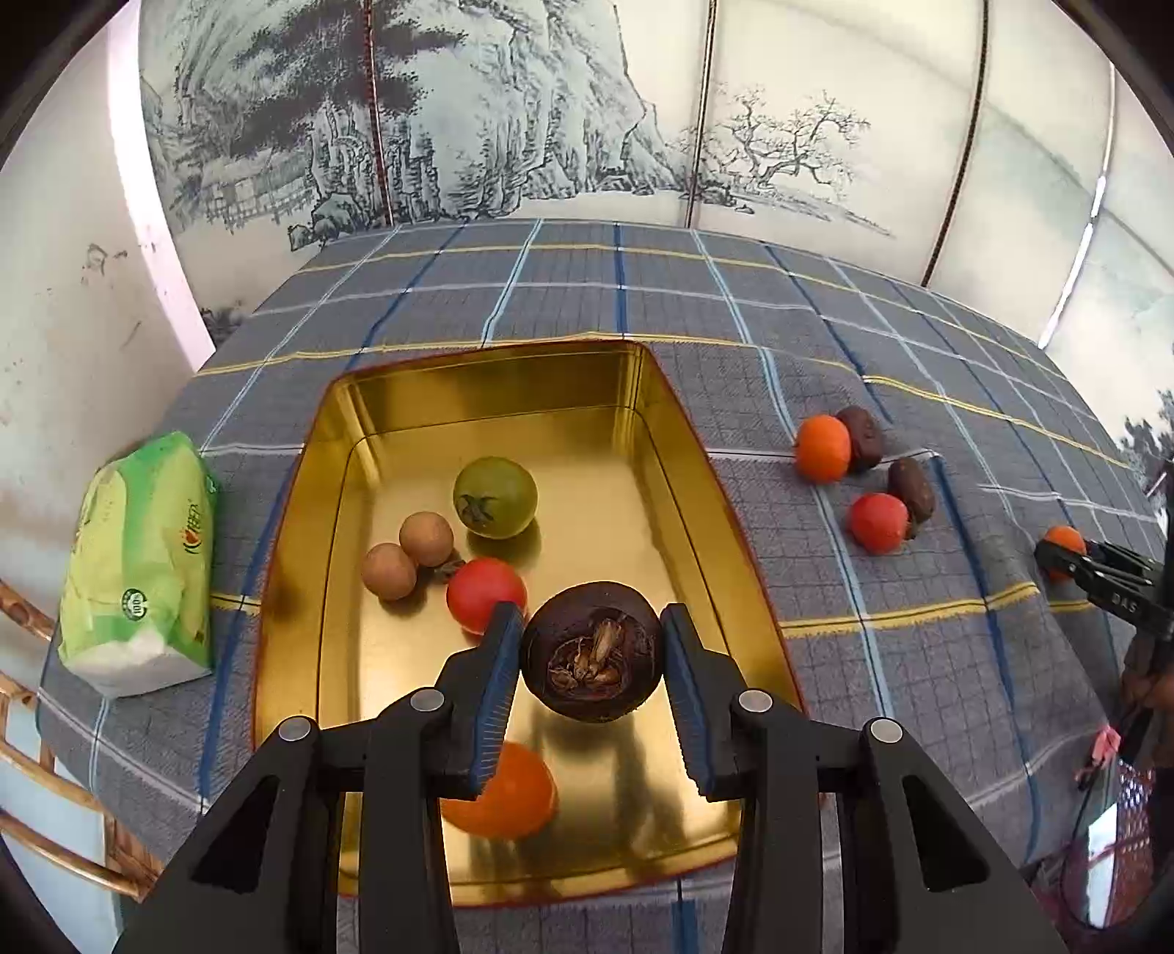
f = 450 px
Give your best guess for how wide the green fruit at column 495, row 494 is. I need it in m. 0.037 m
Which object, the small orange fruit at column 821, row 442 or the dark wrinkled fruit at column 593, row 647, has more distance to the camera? The small orange fruit
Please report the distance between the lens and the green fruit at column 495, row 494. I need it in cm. 18.8 cm
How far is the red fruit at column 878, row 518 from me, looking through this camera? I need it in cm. 19.9 cm
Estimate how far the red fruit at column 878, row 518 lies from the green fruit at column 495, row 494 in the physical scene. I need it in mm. 190 mm
